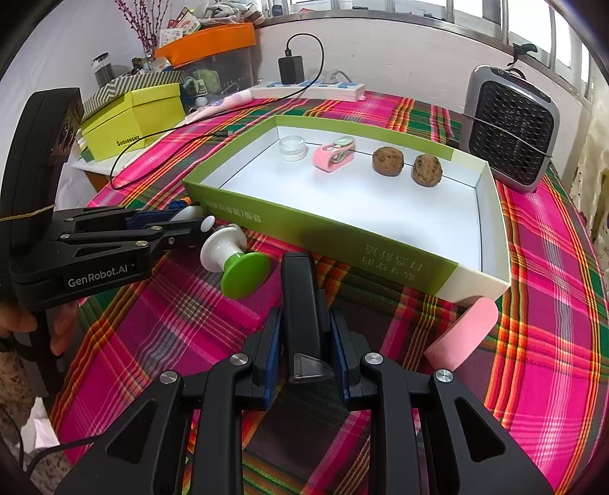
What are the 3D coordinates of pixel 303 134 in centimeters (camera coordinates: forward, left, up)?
(24.4, -0.1, 13.9)

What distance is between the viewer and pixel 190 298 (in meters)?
0.14

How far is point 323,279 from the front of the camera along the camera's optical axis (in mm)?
142

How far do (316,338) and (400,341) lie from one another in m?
0.05

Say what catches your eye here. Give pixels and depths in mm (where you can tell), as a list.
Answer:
- pink case (462, 329): 92 mm
- grey fan heater (510, 129)
- yellow box (133, 118): 302 mm
- green box (304, 225): 136 mm

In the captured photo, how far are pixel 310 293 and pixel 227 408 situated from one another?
2.75 inches

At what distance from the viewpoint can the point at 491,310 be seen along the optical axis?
0.302 ft

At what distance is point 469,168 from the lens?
174 mm

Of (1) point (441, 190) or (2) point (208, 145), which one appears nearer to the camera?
(1) point (441, 190)

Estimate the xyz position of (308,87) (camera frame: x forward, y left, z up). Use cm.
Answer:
(37.4, -1.2, 32.7)

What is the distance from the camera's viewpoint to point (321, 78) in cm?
49.8

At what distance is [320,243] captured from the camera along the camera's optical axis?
14.3cm

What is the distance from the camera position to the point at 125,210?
0.14 m

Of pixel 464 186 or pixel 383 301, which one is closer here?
pixel 383 301

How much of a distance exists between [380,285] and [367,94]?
0.45 meters

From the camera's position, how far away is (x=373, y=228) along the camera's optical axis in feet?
0.54

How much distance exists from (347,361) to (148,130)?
51.3cm
